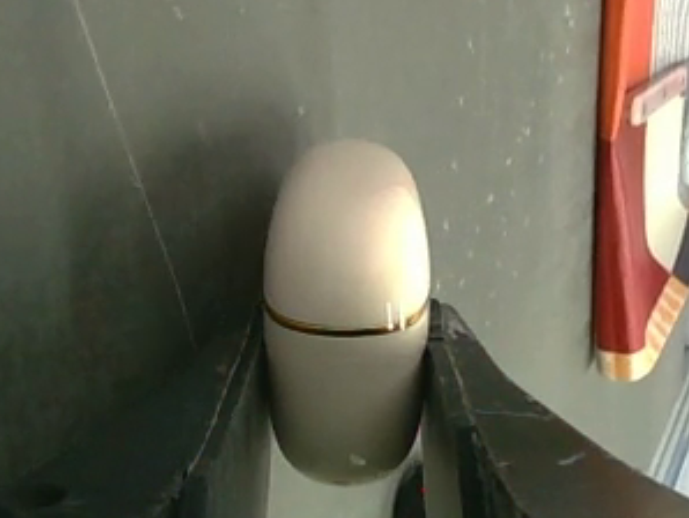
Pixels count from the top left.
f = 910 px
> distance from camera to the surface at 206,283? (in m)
0.142
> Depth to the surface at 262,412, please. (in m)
0.141
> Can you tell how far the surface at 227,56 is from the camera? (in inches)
5.4
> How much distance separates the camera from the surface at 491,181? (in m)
0.249
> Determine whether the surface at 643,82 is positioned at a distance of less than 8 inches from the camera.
no
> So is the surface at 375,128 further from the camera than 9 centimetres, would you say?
yes
